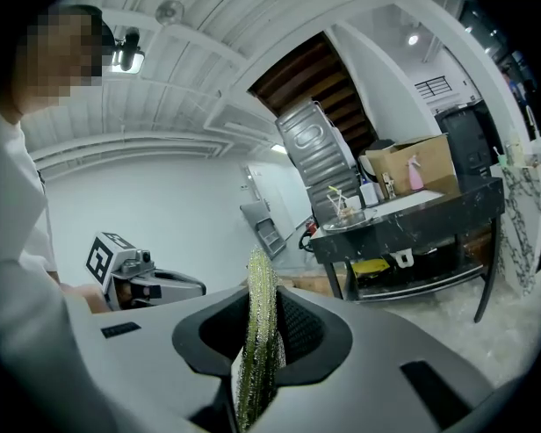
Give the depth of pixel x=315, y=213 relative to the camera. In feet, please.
About 4.6 ft.
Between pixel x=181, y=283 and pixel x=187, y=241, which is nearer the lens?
Pixel x=181, y=283.
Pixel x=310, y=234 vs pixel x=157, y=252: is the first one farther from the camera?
Yes.
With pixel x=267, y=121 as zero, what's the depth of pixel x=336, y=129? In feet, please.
About -3.7 ft.
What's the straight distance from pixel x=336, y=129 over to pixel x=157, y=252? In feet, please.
About 8.2 ft.
